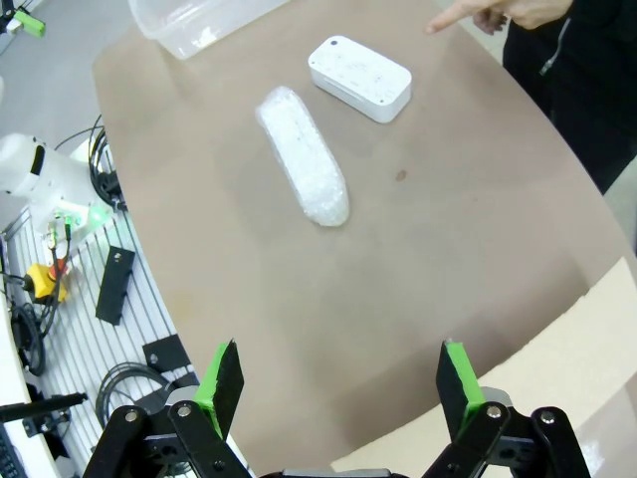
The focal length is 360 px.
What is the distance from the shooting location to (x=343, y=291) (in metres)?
0.424

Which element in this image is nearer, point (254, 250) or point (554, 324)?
point (554, 324)

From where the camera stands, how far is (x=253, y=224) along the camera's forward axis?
18.04 inches

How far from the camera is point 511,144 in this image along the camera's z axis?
1.386ft

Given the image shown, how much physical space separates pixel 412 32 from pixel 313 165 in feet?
1.010

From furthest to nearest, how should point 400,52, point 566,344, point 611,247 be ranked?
point 400,52, point 611,247, point 566,344

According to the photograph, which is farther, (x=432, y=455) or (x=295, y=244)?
(x=295, y=244)

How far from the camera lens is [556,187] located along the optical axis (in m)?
0.402

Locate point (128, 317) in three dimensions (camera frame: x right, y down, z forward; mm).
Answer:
(-368, 133, 626)

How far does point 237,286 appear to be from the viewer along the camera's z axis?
0.447 metres

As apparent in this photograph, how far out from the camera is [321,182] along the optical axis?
36.9 centimetres

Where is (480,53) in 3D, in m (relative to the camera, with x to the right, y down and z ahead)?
(0.245, -0.296, 0.453)

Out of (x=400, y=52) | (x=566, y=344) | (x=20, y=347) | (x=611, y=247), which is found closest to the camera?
(x=566, y=344)

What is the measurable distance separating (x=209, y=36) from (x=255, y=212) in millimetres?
324

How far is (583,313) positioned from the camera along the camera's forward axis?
26.0cm

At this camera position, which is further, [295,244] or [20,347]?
[20,347]

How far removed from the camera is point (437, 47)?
466mm

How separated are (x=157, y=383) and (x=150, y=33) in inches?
23.39

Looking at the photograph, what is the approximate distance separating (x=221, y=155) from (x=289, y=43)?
21.5 cm

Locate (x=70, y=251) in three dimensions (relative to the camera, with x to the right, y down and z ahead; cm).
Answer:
(-54.5, 0.7, 66.1)

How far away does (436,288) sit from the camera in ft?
1.335

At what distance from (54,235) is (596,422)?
99.8cm

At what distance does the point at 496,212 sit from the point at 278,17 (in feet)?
1.526
